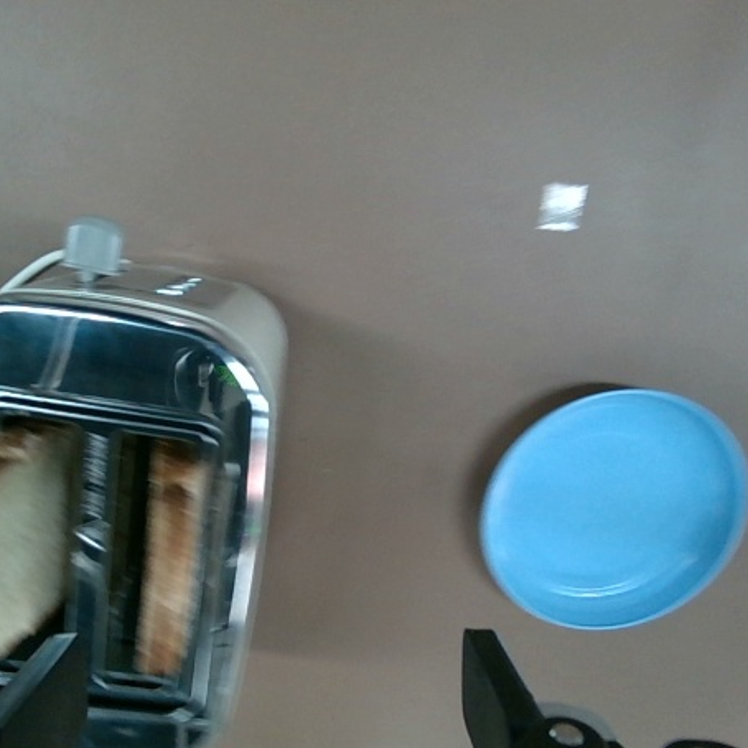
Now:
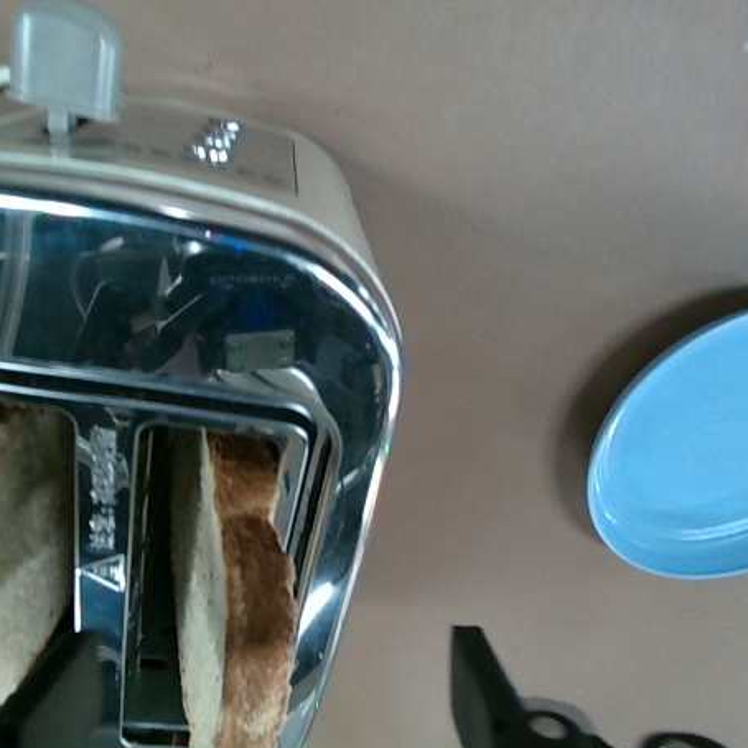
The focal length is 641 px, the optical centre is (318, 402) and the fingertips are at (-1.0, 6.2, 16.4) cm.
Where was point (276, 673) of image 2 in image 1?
[184, 566]
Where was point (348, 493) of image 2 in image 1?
[237, 479]
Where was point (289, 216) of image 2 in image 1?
[202, 319]
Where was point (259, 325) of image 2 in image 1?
[186, 377]
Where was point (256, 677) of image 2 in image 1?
[173, 568]
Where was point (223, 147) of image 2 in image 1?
[183, 290]
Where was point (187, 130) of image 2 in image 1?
[162, 281]
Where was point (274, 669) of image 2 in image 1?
[183, 564]
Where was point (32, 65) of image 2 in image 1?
[75, 249]
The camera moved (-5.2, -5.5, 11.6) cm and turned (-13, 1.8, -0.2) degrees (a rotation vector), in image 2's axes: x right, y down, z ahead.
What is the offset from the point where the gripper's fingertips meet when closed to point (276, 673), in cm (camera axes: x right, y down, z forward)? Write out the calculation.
In image 1: (184, 566)
Lens distortion: small
Without the rotation = (184, 566) rotated by (13, -1.8, 0.2) degrees = (167, 417)
Shift in y = 417 - 673 = -256 px
Pixels from centre = 417 - 402 = 15 px
Depth = (focal length × move down - pixels from centre × move ahead) / shift = (641 × (-5.5) - 15 × 11.6) / (-256) = (-3525.5 - 174) / (-256) = -3699.5 / (-256) = 14.5 cm
Right of the camera = (x - centre x) × depth / focal length = (276 - 318) × 14.5 / 641 = -1.0 cm
Down from the camera = (y - centre y) × depth / focal length = (673 - 402) × 14.5 / 641 = 6.1 cm
From the fingertips = (right, down, depth) - fingertips = (-1.0, 6.1, 14.5) - (-1.0, 6.2, 16.4) = (0.0, -0.1, -1.9) cm
If I closed now, would that point be between the fingertips? yes
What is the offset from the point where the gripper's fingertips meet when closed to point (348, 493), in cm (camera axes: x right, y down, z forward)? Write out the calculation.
In image 1: (237, 479)
Lens distortion: small
Without the rotation = (237, 479) rotated by (13, -1.8, 0.2) degrees = (216, 333)
Shift in y = 333 - 493 = -160 px
Pixels from centre = 333 - 402 = -69 px
Depth = (focal length × move down - pixels from centre × move ahead) / shift = (641 × (-5.5) - (-69) × 11.6) / (-160) = (-3525.5 - (-800.4)) / (-160) = -2725.1 / (-160) = 17.0 cm
Right of the camera = (x - centre x) × depth / focal length = (348 - 318) × 17.0 / 641 = 0.8 cm
Down from the camera = (y - centre y) × depth / focal length = (493 - 402) × 17.0 / 641 = 2.4 cm
From the fingertips = (right, down, depth) - fingertips = (0.8, 2.4, 17.0) - (-1.0, 6.2, 16.4) = (1.8, -3.8, 0.6) cm
If I closed now, would that point be between the fingertips? no
